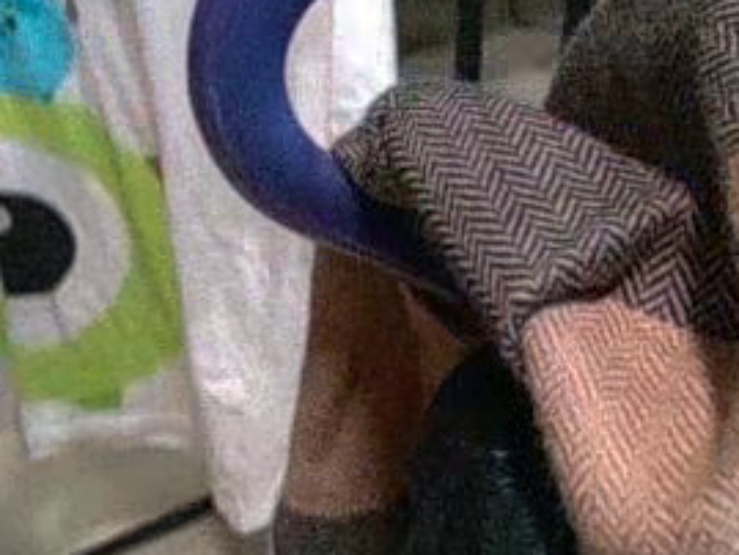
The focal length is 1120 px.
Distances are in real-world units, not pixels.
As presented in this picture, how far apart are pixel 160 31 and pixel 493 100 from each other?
0.643 m

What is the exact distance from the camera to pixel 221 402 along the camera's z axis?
2.709 ft

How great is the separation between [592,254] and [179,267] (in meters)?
0.727

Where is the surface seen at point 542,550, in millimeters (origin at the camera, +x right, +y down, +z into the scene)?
(10, 15, 61)

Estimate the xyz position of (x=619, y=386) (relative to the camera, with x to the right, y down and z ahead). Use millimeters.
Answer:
(14, 6, 63)

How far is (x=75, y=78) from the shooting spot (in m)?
0.727

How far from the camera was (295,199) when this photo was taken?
8.6cm

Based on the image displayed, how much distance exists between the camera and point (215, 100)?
87 millimetres

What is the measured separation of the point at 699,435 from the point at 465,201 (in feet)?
0.075

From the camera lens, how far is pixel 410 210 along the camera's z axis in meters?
0.083

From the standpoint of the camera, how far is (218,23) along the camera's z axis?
85mm

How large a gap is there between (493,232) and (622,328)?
0.011 m

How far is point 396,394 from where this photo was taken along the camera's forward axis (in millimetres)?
110

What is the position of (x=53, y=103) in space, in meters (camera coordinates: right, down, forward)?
(-0.196, -0.109, 0.737)

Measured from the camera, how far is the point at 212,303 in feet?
2.601

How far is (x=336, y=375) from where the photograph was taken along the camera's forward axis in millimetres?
114

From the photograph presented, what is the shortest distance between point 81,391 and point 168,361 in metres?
0.071
